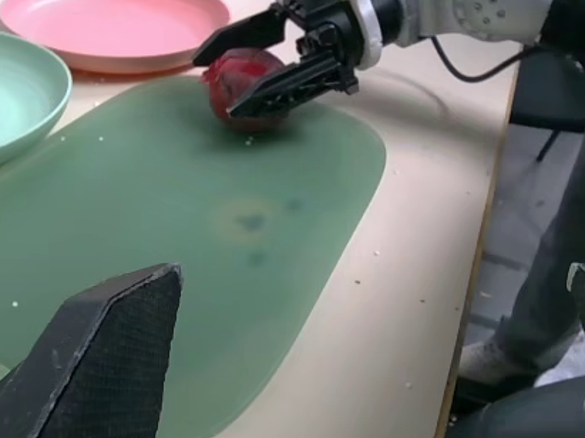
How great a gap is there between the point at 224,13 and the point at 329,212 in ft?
0.907

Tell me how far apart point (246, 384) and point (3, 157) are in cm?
21.0

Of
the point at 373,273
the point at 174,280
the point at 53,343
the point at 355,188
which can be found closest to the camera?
the point at 53,343

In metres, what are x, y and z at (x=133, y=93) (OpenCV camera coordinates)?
(-0.119, -0.095, 0.432)

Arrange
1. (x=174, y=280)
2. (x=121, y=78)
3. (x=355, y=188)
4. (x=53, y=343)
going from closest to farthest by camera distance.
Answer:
(x=53, y=343), (x=174, y=280), (x=355, y=188), (x=121, y=78)

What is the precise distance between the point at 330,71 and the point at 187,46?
183mm

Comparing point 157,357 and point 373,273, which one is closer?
point 157,357

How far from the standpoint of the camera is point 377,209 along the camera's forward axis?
0.353 meters

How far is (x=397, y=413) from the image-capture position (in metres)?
0.242

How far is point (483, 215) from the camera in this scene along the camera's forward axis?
0.360 meters

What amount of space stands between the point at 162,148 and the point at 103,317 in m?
0.317

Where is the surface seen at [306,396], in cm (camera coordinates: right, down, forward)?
(0.6, 7.8, 24.4)

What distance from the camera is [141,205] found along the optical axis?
331 millimetres

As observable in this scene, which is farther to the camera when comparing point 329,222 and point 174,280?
point 329,222

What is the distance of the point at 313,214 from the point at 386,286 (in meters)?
0.068

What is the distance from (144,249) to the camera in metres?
0.303

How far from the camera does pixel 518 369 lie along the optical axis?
3.481ft

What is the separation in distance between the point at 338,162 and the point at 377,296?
0.122 meters

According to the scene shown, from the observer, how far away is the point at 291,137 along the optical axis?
15.92 inches

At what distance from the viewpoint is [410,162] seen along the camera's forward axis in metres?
0.399

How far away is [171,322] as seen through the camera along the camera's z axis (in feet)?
0.311

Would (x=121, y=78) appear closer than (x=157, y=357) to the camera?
No

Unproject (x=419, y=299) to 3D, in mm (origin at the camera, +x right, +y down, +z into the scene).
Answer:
(68, 43, 297)
